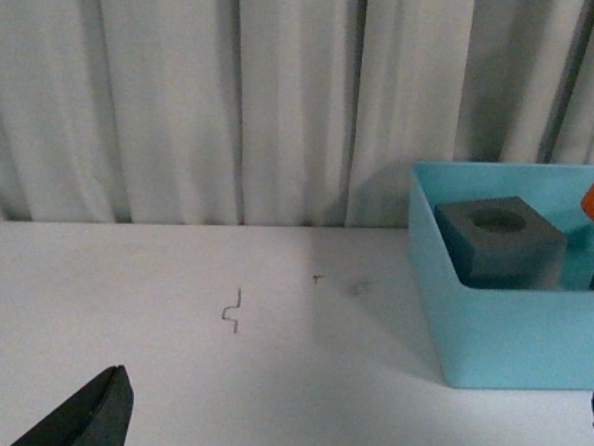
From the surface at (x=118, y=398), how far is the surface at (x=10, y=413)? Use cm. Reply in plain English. Straight-line distance, the surface at (x=118, y=398) to the surface at (x=10, y=413): 40.1 cm.
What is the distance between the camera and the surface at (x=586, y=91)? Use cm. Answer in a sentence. Looking through the camera, the surface at (x=586, y=91) is about 57.8 cm away.
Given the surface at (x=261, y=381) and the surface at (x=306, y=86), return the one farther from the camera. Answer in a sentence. Of the pair the surface at (x=261, y=381) and the surface at (x=306, y=86), the one farther out is the surface at (x=306, y=86).
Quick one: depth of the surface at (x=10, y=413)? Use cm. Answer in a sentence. In camera coordinates, the surface at (x=10, y=413) has a depth of 42.7 cm.
